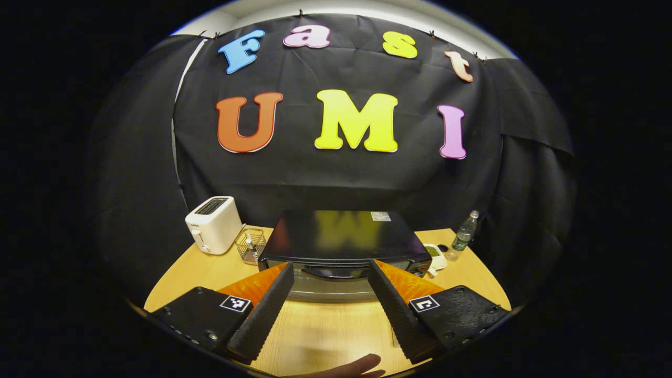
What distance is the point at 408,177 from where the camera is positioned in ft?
2.087

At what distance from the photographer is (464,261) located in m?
0.406

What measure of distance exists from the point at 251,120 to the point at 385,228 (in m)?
0.640

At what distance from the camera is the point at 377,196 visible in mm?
655

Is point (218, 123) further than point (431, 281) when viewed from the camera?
Yes

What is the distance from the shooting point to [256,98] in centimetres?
51.9

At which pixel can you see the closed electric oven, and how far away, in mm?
(342, 244), 298 mm

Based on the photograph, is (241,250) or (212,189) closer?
(241,250)

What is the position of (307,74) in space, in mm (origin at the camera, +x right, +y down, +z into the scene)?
(-103, -541, 510)

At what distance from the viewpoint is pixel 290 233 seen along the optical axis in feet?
1.071

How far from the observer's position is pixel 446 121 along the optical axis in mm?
558

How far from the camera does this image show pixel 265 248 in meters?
0.270

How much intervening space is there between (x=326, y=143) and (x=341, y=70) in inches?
14.96

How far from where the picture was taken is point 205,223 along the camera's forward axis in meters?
0.372

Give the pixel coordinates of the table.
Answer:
(199,270)

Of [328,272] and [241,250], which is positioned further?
[241,250]

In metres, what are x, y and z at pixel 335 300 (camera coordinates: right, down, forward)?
(0.004, 0.280, 0.311)

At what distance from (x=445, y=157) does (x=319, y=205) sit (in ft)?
1.981

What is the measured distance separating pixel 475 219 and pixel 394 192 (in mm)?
353
